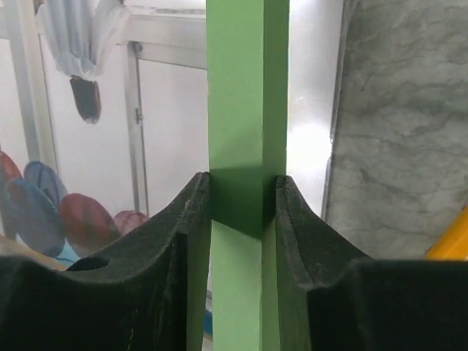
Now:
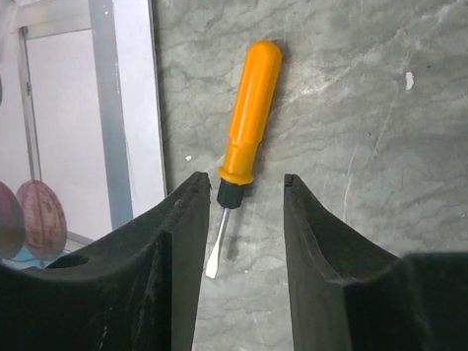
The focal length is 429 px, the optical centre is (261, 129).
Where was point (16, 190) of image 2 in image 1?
[114, 214]
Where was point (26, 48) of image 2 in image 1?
[138, 69]
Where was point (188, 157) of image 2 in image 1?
hidden
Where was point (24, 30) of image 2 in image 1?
[136, 45]
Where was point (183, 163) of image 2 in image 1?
hidden
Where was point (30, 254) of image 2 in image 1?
hidden
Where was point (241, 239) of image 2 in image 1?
out of view
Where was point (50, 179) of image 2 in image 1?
hidden
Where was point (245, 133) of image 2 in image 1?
hidden
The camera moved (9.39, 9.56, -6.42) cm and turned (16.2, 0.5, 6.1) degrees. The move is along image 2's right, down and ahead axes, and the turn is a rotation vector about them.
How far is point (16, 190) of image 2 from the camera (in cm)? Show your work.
In image 1: (114, 214)
Lens distortion: small
Corrected for the turn = (114, 214) rotated by (-16.2, -0.5, -6.1) degrees = (111, 370)
Parallax in y = 370 - 190 = 180 px
Pixels from centre = 370 - 129 = 241 px
Depth = (focal length * move down - pixels from centre * move ahead) / parallax = (429 * 9.56 - 241 * (-6.42)) / 180 = (4101.24 - (-1547.22)) / 180 = 5648.46 / 180 = 31.4 cm
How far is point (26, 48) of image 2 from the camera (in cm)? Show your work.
In image 1: (138, 69)
Lens distortion: small
Corrected for the turn = (138, 69) rotated by (-16.2, -0.5, -6.1) degrees = (134, 205)
Parallax in y = 205 - 48 = 157 px
Pixels from centre = 205 - 129 = 76 px
Depth = (focal length * move down - pixels from centre * move ahead) / parallax = (429 * 9.56 - 76 * (-6.42)) / 157 = (4101.24 - (-487.92)) / 157 = 4589.16 / 157 = 29.2 cm
